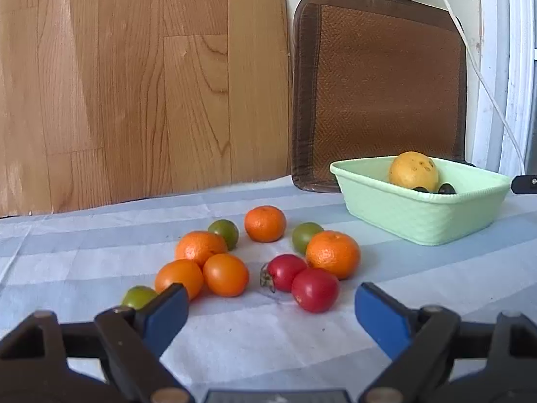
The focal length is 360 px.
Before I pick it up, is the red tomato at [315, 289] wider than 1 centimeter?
yes

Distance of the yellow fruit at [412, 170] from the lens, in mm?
411 millimeters

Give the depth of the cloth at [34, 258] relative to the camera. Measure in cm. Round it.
29 centimeters

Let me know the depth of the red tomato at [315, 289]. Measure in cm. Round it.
22 centimeters

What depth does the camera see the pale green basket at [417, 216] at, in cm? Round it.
31 centimeters

